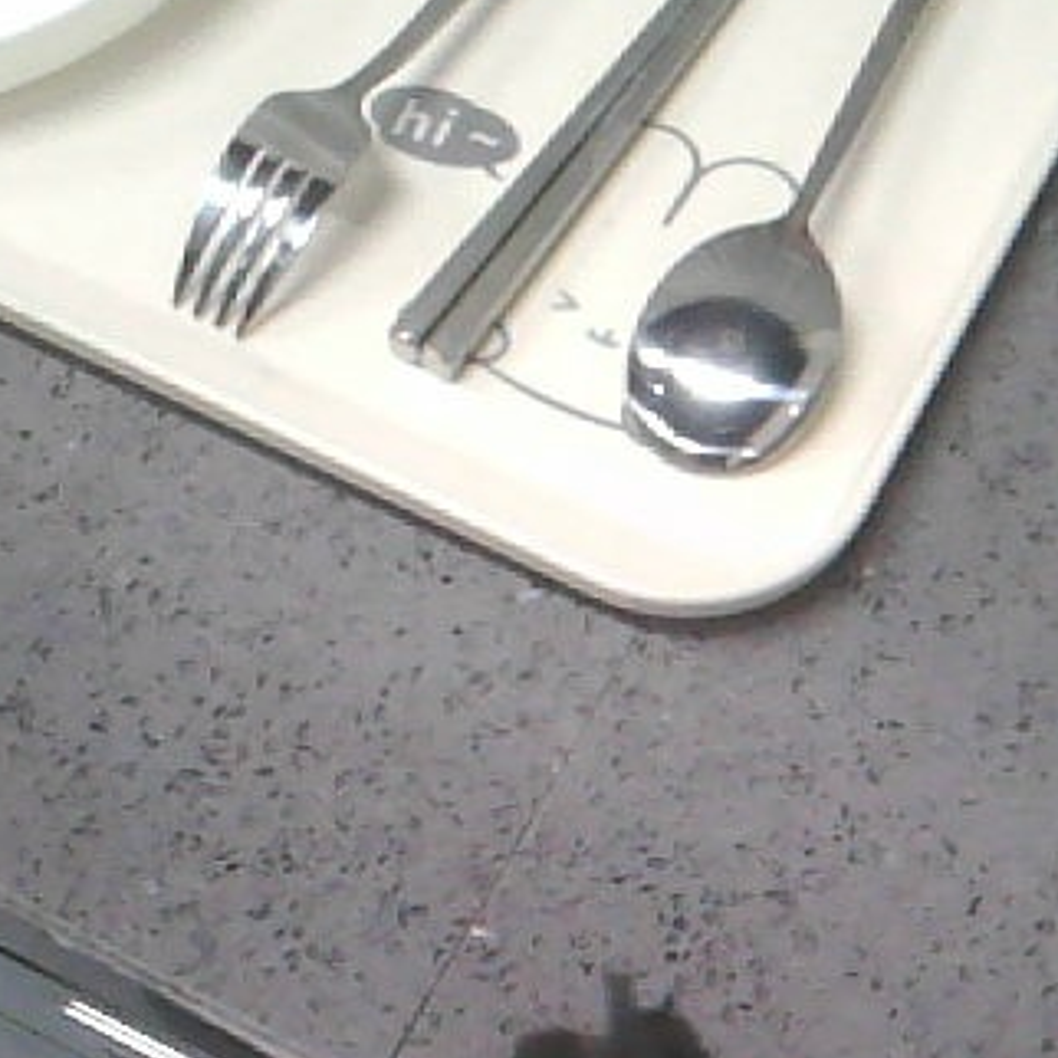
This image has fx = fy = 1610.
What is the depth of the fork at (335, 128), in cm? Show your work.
Real span ≈ 1.9 cm
Edges: (285, 93), (366, 150)
Span in the image = √((366 - 285)² + (150 - 93)²) = 99 px
Distance = focal length × real span / span in the image = 1610 × 1.9 / 99 = 30.9 cm
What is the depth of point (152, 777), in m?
0.267
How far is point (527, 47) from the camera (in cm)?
33.4
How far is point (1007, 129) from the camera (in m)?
0.323
